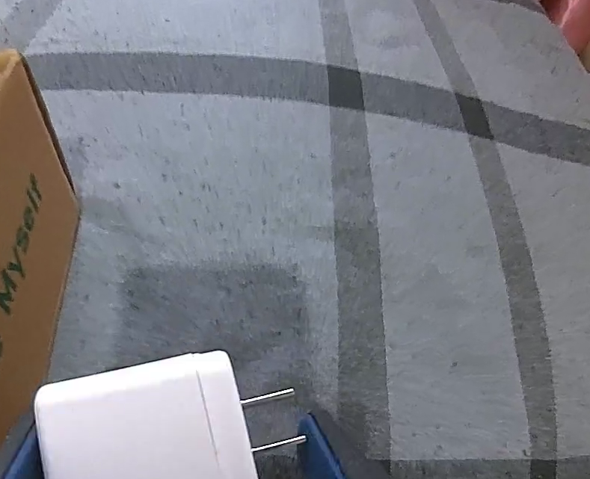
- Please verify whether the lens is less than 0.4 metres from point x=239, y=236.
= yes
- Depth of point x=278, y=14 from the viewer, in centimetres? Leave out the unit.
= 41.1
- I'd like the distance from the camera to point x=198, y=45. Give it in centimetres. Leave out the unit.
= 36.4
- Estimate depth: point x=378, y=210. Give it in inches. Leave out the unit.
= 11.4
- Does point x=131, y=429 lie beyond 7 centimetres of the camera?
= yes
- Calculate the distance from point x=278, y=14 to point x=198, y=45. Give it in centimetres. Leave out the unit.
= 9.7
